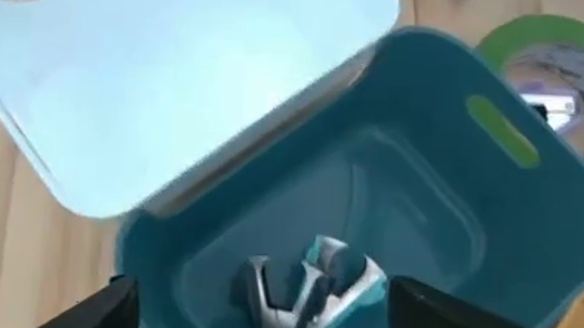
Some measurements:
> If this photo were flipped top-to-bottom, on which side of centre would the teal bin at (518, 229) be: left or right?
right
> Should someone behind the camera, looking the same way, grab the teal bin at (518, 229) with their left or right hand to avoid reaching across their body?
right
